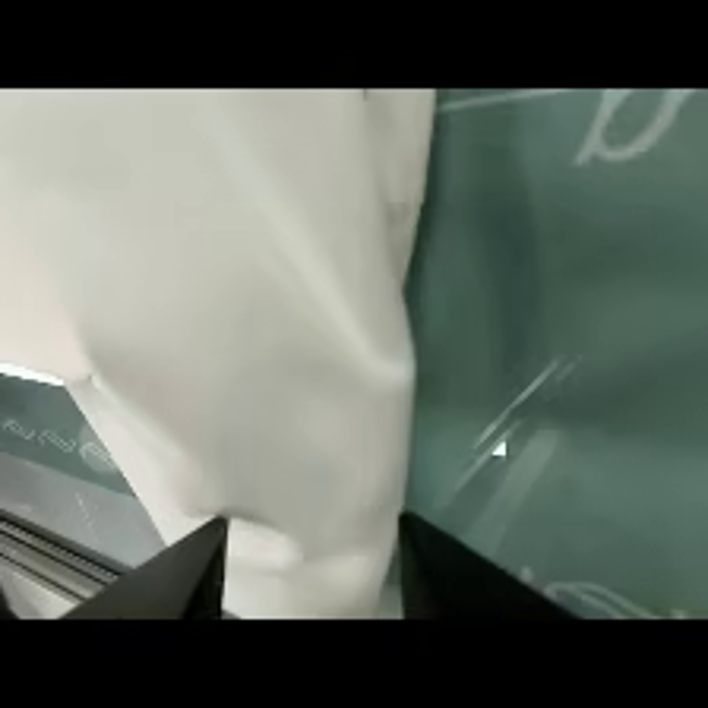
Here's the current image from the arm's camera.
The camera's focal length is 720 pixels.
the surface at [434, 165] distance from viewpoint (cm) = 15
the surface at [677, 576]–the surface at [602, 282] distance (cm) = 7
the surface at [602, 282] depth (from camera) (cm) = 14
distance from the surface at [513, 342] to the surface at [595, 292] (cm) = 2
the surface at [677, 576] camera range (cm) = 16
